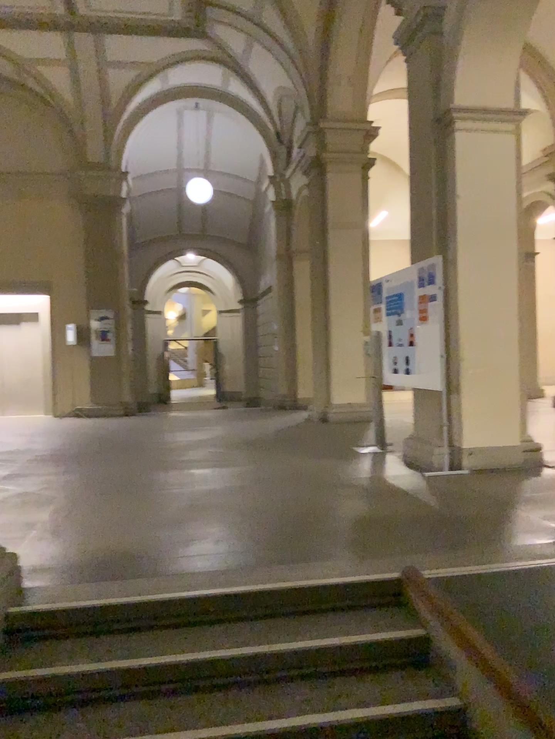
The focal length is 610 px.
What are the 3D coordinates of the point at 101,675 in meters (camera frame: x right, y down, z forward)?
(-0.70, 1.25, 2.44)

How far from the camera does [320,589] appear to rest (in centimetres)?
291

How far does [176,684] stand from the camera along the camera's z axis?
2.46 m

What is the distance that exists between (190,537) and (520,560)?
71.9 inches

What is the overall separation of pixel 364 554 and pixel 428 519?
2.60ft

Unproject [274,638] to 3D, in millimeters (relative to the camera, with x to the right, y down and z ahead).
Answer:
(-7, 1192, 2643)

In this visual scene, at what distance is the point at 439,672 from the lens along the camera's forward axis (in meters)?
2.52

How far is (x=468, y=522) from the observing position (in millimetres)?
3812

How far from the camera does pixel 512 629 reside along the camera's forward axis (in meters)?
2.47

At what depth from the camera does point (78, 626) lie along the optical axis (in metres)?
2.68

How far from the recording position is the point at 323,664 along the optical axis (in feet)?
8.53

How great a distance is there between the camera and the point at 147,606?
2.77m

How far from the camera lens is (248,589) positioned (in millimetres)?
2844

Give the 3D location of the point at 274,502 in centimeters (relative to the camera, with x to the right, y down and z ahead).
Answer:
(-1, 102, 445)
